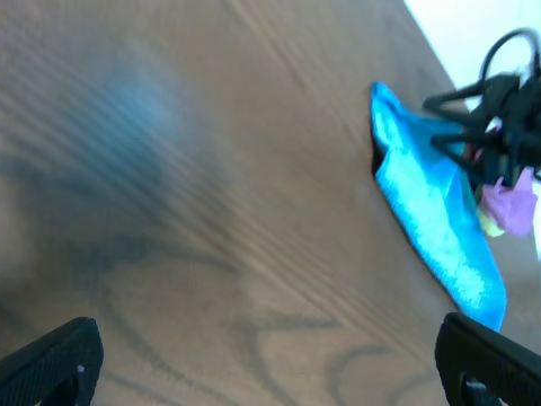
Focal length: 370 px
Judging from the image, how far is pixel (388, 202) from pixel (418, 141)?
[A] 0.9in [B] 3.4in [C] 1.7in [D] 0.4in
B
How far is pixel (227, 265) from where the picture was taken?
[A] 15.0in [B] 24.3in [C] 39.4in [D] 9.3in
D
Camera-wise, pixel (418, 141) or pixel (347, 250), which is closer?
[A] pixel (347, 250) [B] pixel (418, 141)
A
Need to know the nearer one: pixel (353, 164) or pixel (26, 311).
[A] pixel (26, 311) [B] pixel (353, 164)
A
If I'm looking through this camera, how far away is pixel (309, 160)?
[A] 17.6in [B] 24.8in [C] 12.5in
C
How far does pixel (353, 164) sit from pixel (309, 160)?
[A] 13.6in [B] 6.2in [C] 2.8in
C
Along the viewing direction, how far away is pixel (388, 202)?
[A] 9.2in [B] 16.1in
B
